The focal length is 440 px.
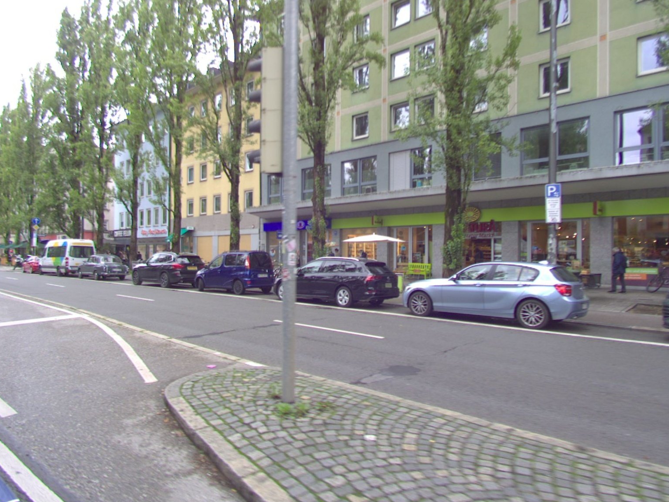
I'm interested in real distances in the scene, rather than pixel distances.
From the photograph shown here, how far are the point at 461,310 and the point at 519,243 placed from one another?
1143 cm

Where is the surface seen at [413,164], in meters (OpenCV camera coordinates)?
(2.77, -2.97, 15.42)

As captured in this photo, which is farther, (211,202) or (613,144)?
(211,202)

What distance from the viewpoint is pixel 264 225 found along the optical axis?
32.3 m

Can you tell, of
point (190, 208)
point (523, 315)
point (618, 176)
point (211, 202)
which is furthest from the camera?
point (190, 208)

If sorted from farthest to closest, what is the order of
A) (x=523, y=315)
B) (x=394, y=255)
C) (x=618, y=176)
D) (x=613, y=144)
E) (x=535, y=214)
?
1. (x=394, y=255)
2. (x=535, y=214)
3. (x=613, y=144)
4. (x=618, y=176)
5. (x=523, y=315)

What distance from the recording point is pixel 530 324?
30.8ft

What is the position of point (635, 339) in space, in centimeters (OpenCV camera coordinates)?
(550, 158, 819)

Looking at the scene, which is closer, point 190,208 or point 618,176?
point 618,176

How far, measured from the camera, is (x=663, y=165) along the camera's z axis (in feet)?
50.2

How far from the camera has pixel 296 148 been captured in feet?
12.4

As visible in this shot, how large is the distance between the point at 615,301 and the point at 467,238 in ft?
16.3

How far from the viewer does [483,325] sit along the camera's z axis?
9.91m

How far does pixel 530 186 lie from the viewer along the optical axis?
18.5 metres

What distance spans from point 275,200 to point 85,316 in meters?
25.3

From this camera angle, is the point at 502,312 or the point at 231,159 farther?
the point at 231,159

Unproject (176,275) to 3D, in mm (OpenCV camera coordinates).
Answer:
(-7048, 1038, 19354)

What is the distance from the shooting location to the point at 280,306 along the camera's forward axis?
13.4 m

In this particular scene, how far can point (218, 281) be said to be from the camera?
57.8 feet

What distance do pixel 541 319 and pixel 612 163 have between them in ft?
38.9

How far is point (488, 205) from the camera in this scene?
2117cm

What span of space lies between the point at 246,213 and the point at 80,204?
16182 millimetres

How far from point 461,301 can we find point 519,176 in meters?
12.1
